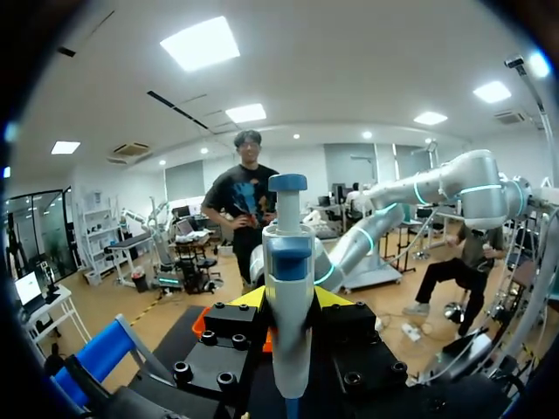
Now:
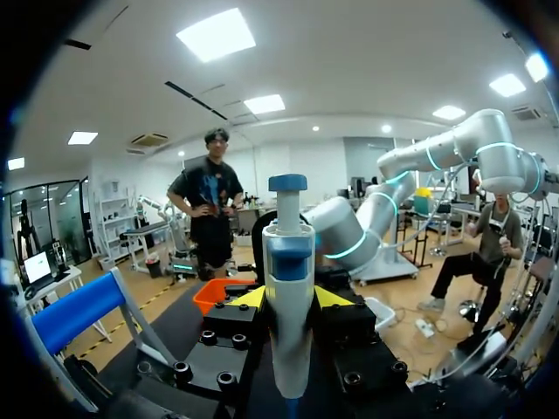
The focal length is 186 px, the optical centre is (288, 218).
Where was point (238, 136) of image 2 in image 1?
[219, 145]
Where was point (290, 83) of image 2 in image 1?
[272, 92]
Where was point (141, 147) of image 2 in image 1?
[122, 157]
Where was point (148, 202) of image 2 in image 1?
[131, 216]
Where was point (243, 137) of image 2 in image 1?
[223, 145]
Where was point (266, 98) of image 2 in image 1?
[248, 107]
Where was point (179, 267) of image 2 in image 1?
[165, 281]
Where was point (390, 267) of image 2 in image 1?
[374, 274]
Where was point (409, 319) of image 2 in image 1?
[395, 324]
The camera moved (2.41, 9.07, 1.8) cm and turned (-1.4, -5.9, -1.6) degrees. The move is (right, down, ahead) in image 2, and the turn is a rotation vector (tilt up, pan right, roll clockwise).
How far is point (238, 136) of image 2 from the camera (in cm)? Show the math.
In image 1: (219, 145)
Lens distortion: too large to triangulate
Depth by eye ≈ 410.2 cm
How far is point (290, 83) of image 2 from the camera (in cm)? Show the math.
In image 1: (272, 92)
Lens distortion: too large to triangulate
Depth by eye ≈ 208.7 cm
